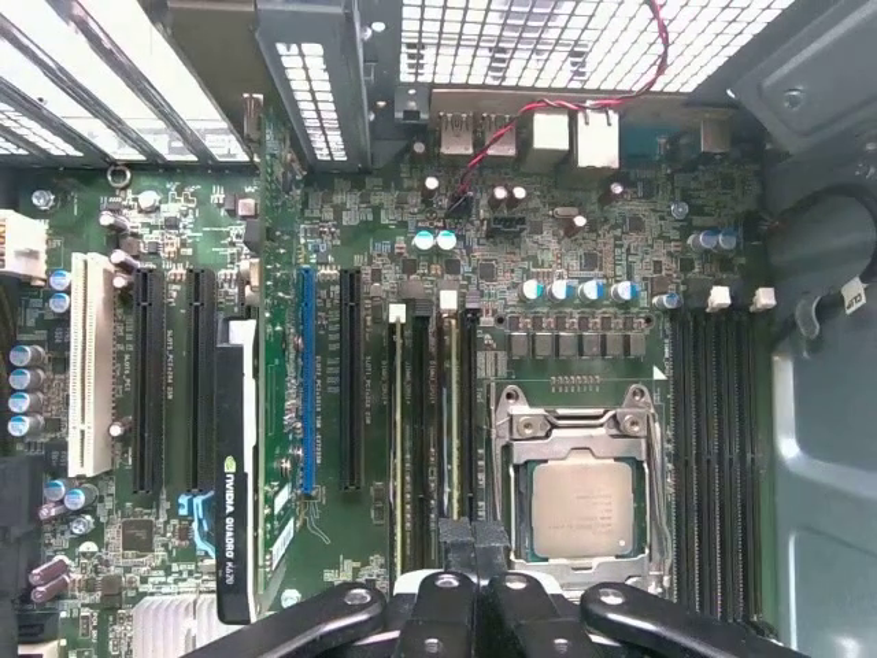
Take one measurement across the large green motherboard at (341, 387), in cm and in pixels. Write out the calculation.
True span: about 27.2 cm
Edge pixels: (102, 390), (747, 383)
Span in pixels = sqrt((747 - 102)^2 + (390 - 383)^2) = 645 px
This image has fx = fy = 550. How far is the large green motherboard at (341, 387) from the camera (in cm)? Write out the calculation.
Distance from the camera = focal length * true span / span in pixels = 550 * 27.2 / 645 = 23.2 cm
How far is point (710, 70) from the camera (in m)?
0.190
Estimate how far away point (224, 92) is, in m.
0.158
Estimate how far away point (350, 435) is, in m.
0.223
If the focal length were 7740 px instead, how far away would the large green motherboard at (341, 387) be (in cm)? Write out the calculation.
Distance from the camera = focal length * true span / span in pixels = 7740 * 27.2 / 645 = 326.4 cm
